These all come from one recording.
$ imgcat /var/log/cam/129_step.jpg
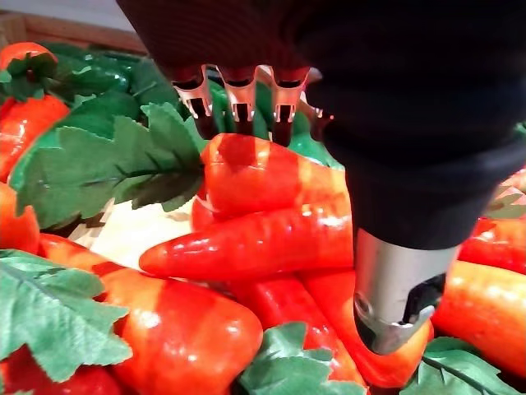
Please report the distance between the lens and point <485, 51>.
Around 3.7 centimetres
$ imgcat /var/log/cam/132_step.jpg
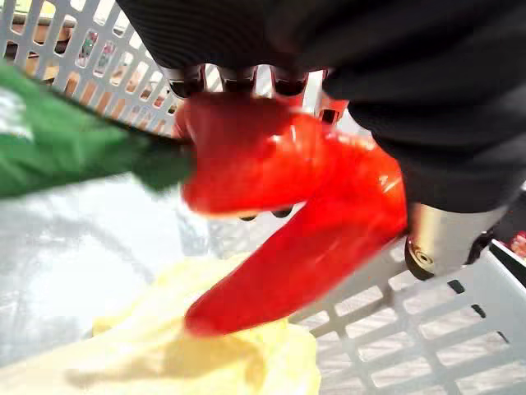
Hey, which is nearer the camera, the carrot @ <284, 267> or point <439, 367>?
The carrot @ <284, 267>
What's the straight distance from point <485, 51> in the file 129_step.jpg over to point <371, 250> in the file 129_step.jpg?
Around 4.2 centimetres
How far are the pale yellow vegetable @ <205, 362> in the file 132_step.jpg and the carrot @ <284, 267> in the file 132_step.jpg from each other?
Around 8.3 centimetres
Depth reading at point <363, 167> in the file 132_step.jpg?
Around 11.7 centimetres
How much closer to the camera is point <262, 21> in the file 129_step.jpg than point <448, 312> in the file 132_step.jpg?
8.9 centimetres
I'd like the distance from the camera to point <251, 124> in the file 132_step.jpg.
Around 8.6 centimetres
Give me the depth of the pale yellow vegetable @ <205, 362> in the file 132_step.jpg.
Around 14.3 centimetres
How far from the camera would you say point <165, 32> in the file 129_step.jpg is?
Around 7.7 centimetres
